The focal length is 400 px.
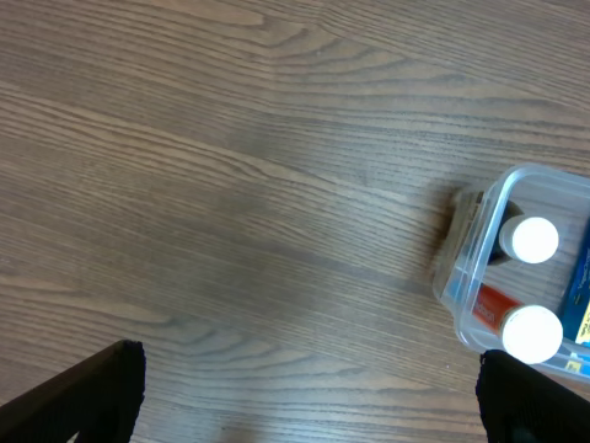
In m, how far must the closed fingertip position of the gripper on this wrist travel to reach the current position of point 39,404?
0.05

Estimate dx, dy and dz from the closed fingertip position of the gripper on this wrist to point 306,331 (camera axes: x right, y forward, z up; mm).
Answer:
(8, 274, -68)

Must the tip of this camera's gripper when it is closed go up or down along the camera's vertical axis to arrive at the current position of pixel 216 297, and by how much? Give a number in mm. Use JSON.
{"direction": "down", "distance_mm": 35}

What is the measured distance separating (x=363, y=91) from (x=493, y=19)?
0.13 m

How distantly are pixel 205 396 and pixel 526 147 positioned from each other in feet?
1.23

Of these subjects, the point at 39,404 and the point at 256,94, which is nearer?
the point at 39,404

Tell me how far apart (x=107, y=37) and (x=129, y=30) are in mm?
21

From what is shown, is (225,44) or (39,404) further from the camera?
(225,44)

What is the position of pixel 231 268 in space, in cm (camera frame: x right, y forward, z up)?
(-5.7, 36.8, -4.3)

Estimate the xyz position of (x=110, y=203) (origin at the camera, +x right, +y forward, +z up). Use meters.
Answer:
(-0.167, 0.367, 0.016)

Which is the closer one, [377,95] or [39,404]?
[39,404]

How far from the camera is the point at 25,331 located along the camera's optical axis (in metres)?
0.38

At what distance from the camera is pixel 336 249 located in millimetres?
364

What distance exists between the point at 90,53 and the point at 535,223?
382mm

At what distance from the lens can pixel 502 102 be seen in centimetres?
35.2

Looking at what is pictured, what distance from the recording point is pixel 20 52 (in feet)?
1.18

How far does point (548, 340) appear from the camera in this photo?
0.737ft

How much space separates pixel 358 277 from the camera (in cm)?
36.5

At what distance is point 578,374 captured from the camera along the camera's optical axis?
0.29 m

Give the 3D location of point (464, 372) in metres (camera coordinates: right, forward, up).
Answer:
(0.160, 0.369, -0.142)

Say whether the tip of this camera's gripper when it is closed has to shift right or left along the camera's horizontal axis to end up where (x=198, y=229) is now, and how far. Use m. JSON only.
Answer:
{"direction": "left", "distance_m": 0.090}

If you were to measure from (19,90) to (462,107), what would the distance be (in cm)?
39.8

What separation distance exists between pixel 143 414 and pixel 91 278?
13.6cm

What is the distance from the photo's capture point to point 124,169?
36.4 centimetres

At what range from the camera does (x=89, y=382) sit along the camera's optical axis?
7.4 cm
